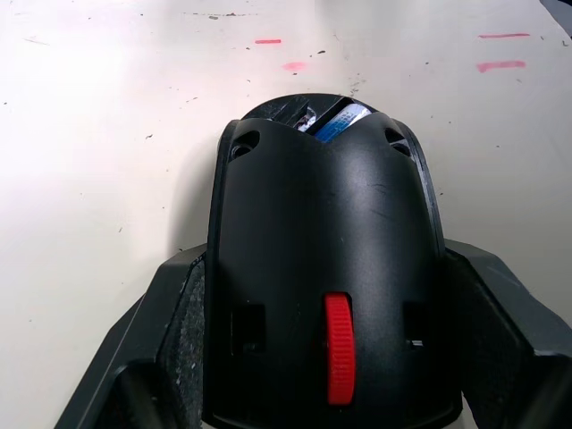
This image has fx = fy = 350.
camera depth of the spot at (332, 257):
79 millimetres
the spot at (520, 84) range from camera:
149 millimetres
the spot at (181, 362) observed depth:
62 millimetres
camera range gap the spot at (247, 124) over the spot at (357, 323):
32 millimetres
